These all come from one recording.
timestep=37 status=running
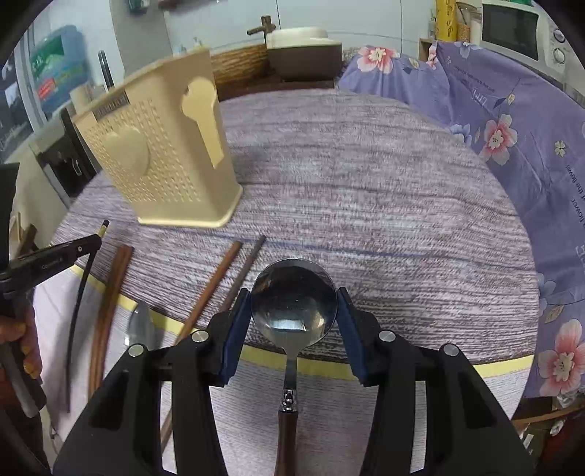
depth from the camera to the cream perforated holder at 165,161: 15.0 cm
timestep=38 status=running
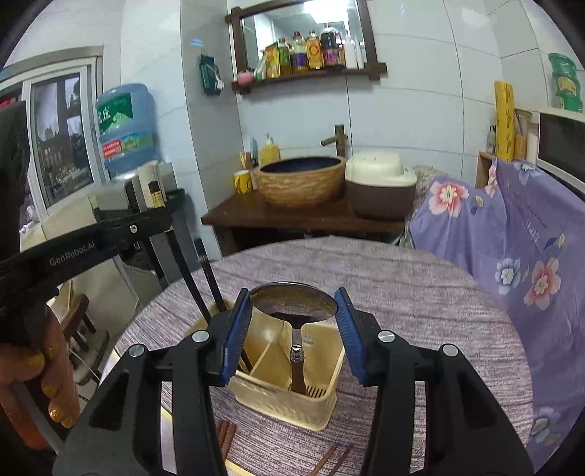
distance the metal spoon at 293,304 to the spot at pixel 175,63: 104.0 cm
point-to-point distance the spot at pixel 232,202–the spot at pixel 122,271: 71.8 cm
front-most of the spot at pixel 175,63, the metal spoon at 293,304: The metal spoon at 293,304
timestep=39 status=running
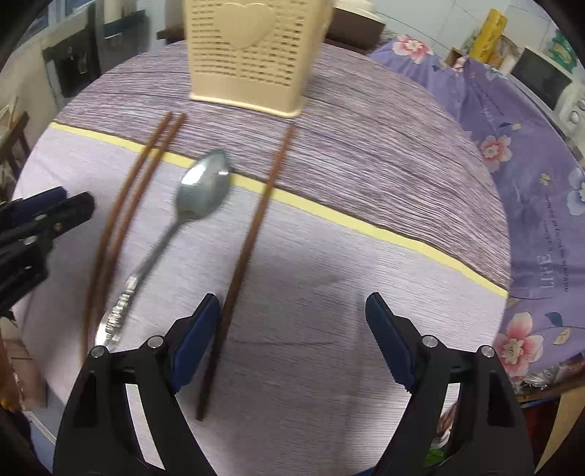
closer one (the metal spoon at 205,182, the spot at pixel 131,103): The metal spoon at 205,182
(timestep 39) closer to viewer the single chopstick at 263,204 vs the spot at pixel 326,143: The single chopstick at 263,204
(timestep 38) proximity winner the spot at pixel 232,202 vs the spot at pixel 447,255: The spot at pixel 447,255
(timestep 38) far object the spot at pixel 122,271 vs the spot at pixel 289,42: The spot at pixel 122,271
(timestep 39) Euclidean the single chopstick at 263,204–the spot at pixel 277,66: 13.4 cm
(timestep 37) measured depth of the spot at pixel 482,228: 16.5 cm
